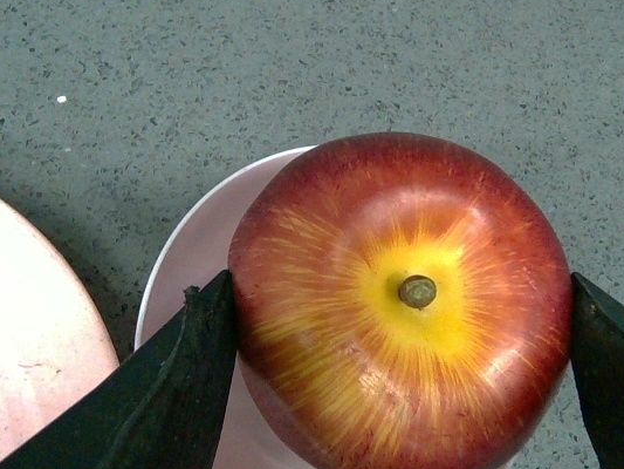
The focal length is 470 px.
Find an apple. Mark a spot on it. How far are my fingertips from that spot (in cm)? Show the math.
Where the fingertips would meet: pixel (401, 291), depth ≈ 10.2 cm
Apple: pixel (403, 276), depth ≈ 8.8 cm
Forward = object depth − fingertip depth = 8.8 − 10.2 = -1.4 cm
Right of the fingertips ≈ -0.1 cm
Down from the fingertips ≈ -0.5 cm
Distance = √(forward² + right² + down²) = √((-1.4)² + (-0.1)² + (-0.5)²) = 1.5 cm
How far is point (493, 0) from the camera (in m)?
0.270
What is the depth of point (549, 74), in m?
0.259
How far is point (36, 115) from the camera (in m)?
0.182
